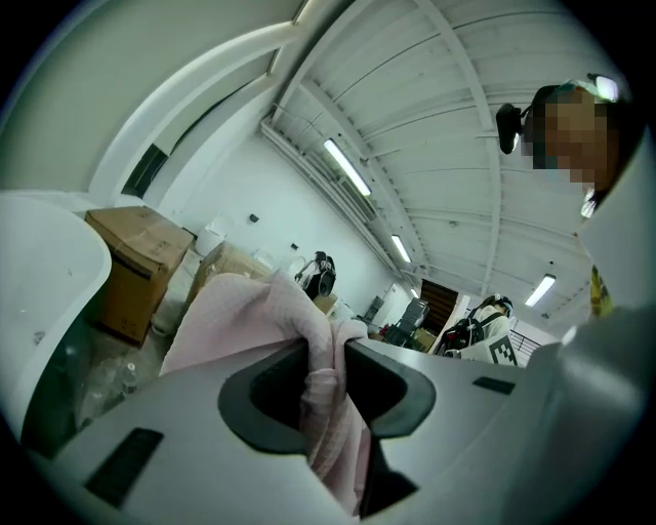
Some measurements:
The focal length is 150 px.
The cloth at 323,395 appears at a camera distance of 82 millimetres.
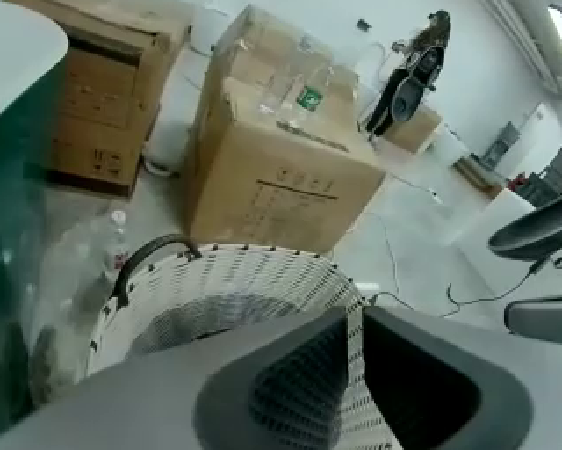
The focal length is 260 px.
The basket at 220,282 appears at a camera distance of 453 millimetres.
